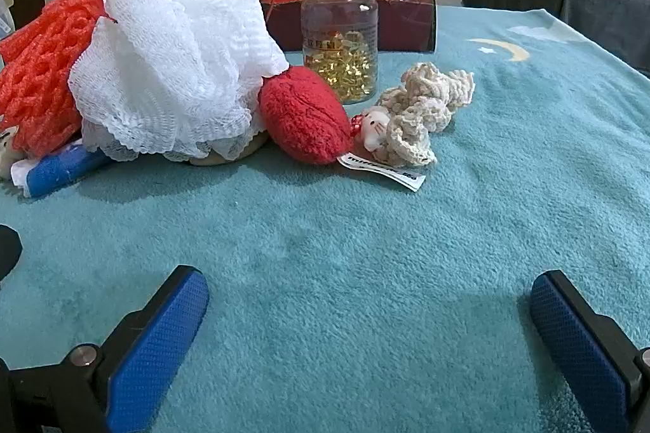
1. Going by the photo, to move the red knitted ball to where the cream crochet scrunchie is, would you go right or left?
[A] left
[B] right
B
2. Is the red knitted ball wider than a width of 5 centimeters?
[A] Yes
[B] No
B
